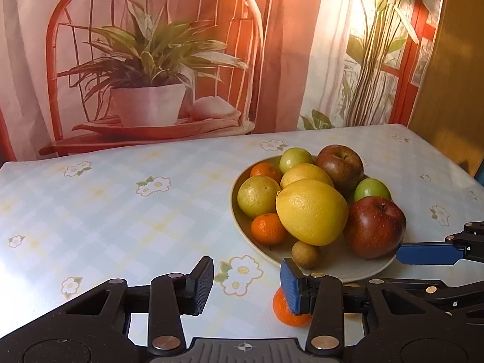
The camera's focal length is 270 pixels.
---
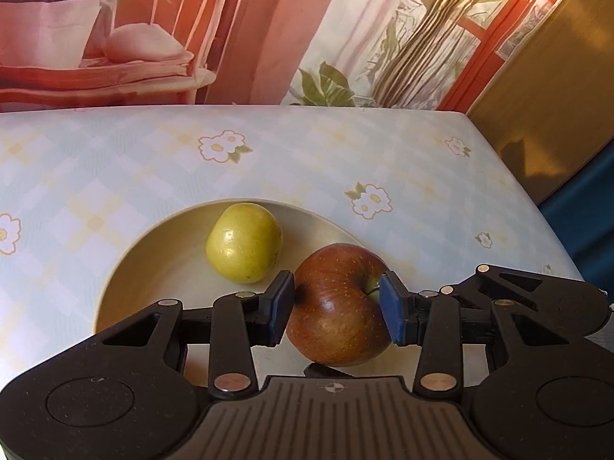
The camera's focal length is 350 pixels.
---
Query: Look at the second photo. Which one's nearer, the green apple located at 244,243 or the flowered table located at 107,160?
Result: The green apple is nearer.
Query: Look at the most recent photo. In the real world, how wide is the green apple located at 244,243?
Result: Approximately 4.1 cm.
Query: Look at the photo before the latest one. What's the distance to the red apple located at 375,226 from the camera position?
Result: The depth is 21.9 cm.
